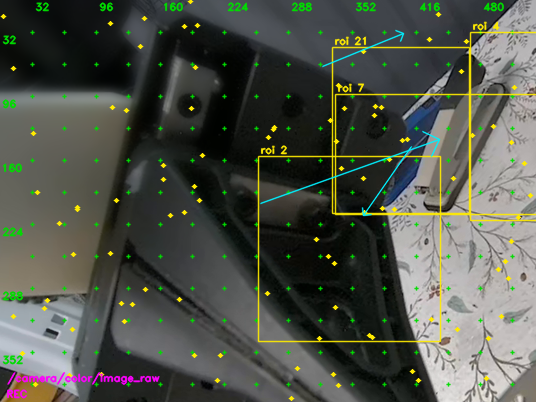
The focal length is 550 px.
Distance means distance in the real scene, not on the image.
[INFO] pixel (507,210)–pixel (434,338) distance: 5.1 in
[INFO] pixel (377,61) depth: 28.3 in
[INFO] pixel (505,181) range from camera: 19.4 in
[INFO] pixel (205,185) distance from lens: 5.5 in
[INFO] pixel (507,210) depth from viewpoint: 18.4 in
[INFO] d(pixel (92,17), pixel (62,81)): 0.8 in
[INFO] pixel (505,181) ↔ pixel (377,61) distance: 11.1 in
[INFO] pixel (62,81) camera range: 8.2 in
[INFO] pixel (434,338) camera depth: 17.7 in
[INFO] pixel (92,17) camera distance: 8.2 in
